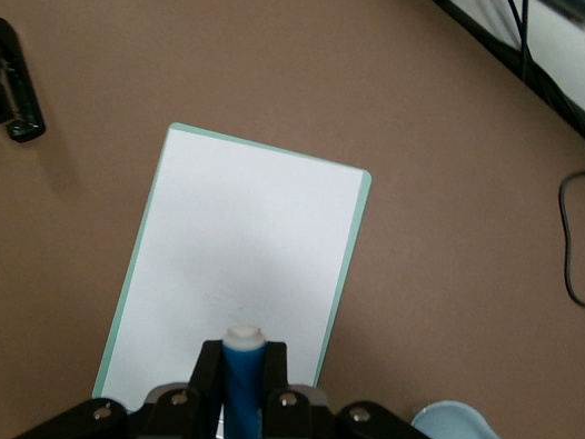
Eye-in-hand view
Find the distance between the surface at x=122, y=380 and the camera. Approx. 44.2 centimeters
Estimate the camera's range to the surface at x=455, y=119. Approx. 44.3 centimeters
Range to the blue marker at x=244, y=400? Approx. 14.8 centimeters
Distance of the surface at x=455, y=119 relative to the blue marker at x=244, y=400? Approx. 38.4 centimeters
Can you tell how far the surface at x=236, y=422 is from the camera? Approx. 15.2 centimeters
Under 20 centimeters from the camera, the surface at x=189, y=220? (Y/N) N
